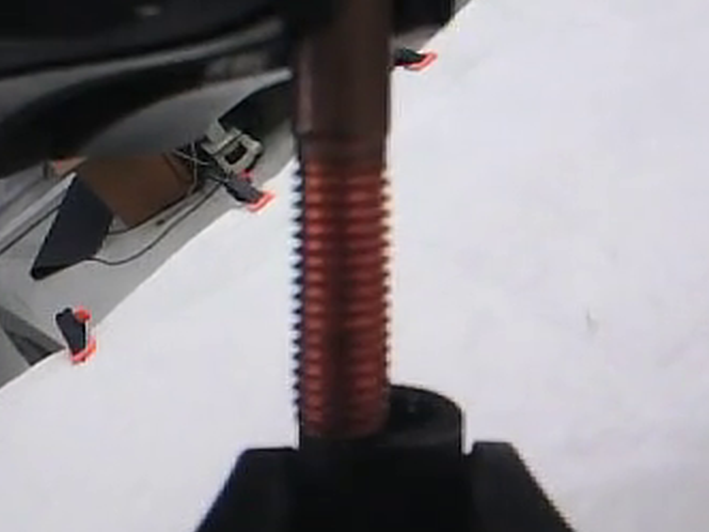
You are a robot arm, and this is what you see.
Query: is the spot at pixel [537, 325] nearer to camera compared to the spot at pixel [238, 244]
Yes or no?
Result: yes
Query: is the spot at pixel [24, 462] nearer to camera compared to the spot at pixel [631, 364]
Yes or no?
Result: no
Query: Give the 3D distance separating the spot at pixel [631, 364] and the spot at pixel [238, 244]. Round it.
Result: 32cm
